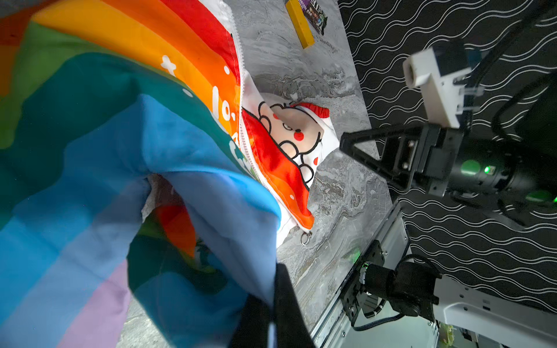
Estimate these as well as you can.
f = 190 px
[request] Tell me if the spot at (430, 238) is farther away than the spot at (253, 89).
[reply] yes
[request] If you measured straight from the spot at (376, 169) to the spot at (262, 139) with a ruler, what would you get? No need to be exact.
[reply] approximately 0.15 metres
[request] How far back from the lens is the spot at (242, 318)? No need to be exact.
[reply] approximately 0.06 metres
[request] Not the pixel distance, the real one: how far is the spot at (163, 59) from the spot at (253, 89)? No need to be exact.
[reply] approximately 0.16 metres
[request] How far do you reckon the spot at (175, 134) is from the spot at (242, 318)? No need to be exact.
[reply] approximately 0.08 metres
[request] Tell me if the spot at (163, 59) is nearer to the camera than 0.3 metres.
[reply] yes
